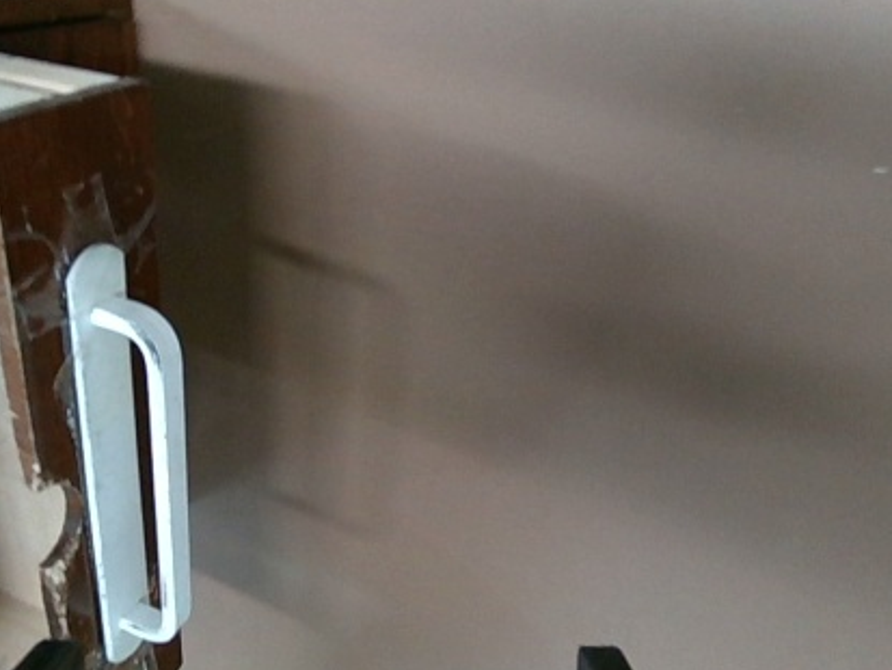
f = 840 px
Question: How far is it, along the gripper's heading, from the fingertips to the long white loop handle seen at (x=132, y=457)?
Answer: About 20.3 centimeters.

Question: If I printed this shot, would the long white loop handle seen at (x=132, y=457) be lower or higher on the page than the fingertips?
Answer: Higher.

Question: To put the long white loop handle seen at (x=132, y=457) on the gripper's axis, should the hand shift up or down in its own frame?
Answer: Down.

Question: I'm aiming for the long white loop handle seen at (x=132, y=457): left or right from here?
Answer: Left.

